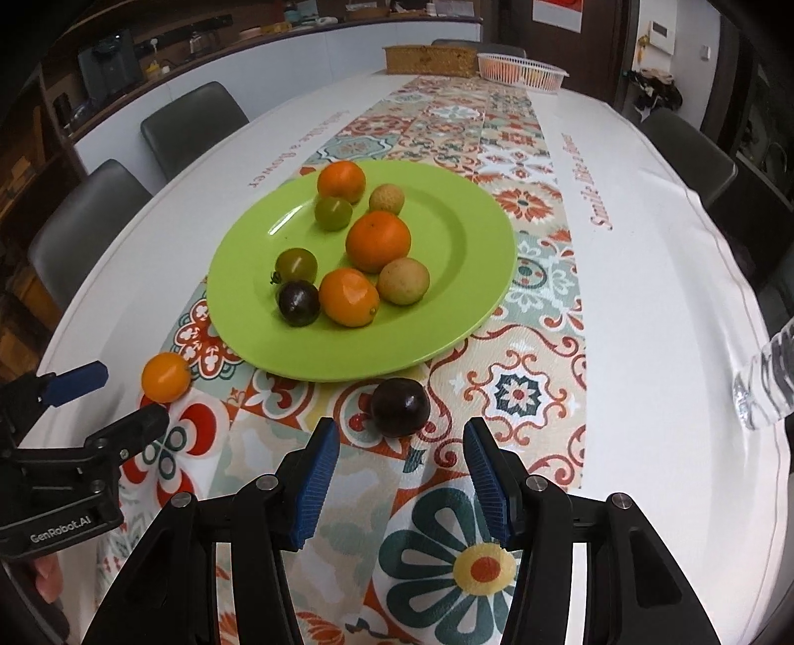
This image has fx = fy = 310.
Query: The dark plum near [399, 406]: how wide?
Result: 1.1 inches.
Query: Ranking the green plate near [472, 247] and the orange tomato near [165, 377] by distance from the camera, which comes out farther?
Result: The green plate.
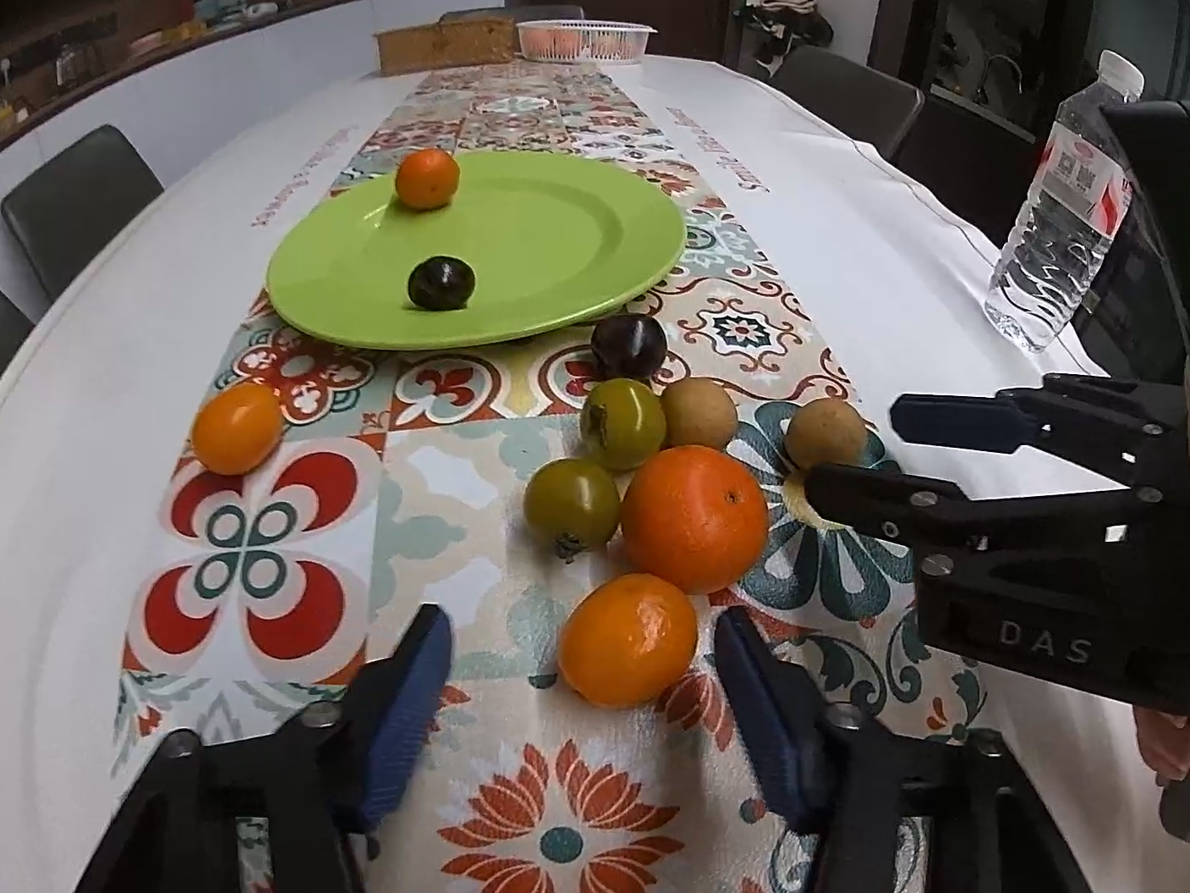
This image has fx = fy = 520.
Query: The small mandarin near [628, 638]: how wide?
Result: 1.4 inches.
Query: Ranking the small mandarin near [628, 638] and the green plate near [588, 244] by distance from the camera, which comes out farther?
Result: The green plate.
